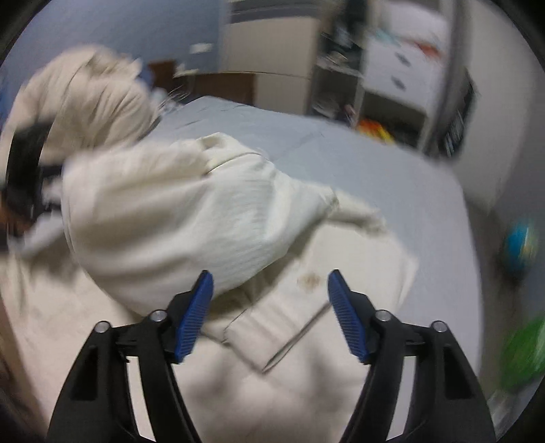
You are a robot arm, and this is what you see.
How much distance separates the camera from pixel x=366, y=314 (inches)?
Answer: 2.9 inches.
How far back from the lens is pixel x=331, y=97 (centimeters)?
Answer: 150.6 centimeters.
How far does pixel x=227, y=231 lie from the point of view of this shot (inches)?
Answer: 7.1 inches.
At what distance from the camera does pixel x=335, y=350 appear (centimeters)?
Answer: 16.7 centimeters.
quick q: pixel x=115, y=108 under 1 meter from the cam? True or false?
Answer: True.
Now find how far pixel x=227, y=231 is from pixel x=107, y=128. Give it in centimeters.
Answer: 80.2 centimeters.
